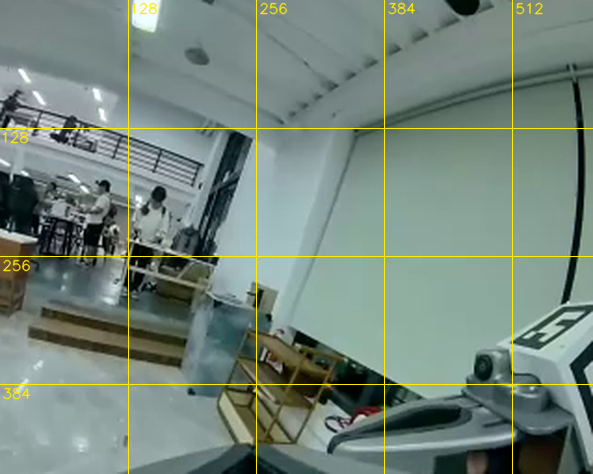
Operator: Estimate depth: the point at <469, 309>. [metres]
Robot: 1.28
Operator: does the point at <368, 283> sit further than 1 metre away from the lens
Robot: yes
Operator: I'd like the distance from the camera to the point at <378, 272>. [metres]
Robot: 1.82
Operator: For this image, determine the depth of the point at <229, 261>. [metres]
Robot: 3.50
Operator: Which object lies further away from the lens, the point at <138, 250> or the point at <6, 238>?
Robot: point at <138, 250>
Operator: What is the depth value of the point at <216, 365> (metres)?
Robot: 1.93
